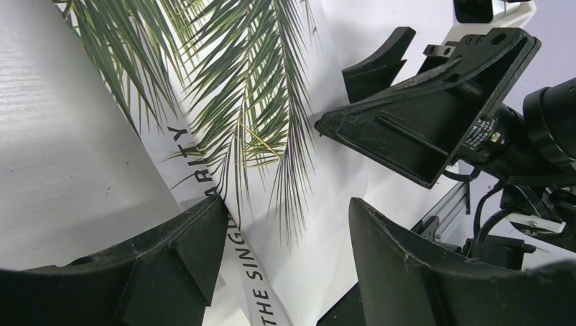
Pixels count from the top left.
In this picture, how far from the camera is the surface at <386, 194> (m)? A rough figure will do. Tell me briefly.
Somewhere near 0.42 m.
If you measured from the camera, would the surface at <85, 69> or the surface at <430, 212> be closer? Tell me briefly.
The surface at <85, 69>, it seems.
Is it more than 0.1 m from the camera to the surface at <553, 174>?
yes
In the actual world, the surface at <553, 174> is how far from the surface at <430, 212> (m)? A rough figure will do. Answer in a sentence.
I'd say 0.31 m.
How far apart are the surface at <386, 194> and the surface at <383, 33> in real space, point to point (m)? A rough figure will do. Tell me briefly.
Best guess: 0.21 m.
